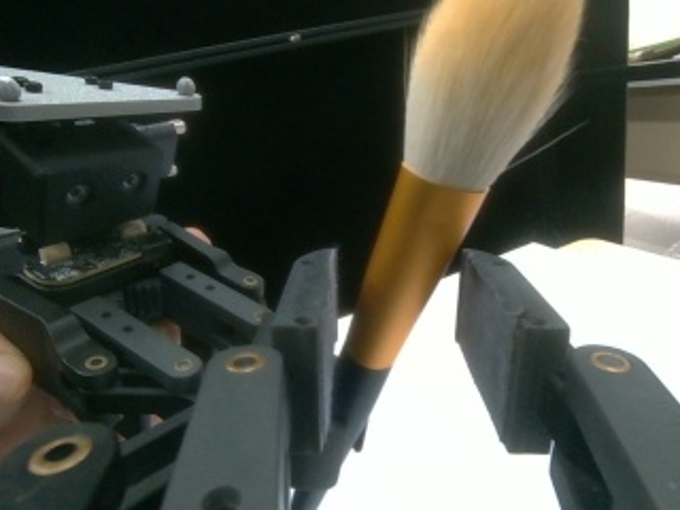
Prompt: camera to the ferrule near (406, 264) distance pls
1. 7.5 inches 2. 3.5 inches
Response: 2

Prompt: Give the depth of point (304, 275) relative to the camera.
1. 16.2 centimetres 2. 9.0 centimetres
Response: 2

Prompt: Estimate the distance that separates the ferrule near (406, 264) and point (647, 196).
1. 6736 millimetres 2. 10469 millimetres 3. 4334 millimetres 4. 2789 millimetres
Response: 4

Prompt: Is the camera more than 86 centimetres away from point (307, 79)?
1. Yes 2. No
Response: 1

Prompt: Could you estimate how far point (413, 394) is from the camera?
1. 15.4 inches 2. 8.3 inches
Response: 1

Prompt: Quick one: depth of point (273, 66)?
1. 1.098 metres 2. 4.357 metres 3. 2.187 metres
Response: 1

